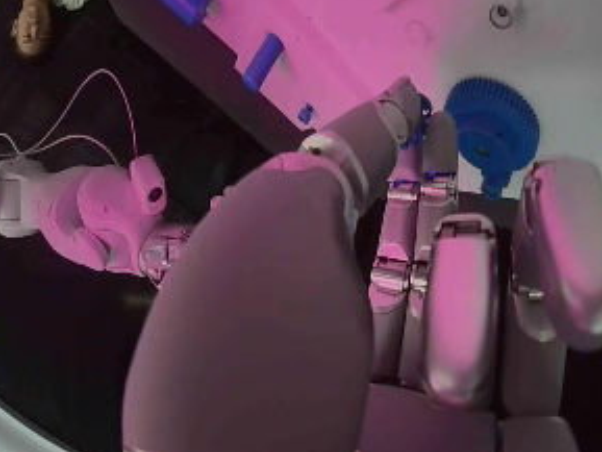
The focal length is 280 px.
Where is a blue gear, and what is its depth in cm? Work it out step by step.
Position in the image: (496, 128)
Opposite edges: (470, 79), (517, 170)
Size in the image = √((517 − 470)² + (170 − 79)²) = 102 px
Real size ≈ 4.8 cm
Distance from the camera = focal length × real size / size in the image = 280 × 4.8 / 102 = 13.2 cm
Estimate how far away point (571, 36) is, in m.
0.08
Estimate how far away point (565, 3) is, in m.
0.07
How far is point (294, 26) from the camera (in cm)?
17.6
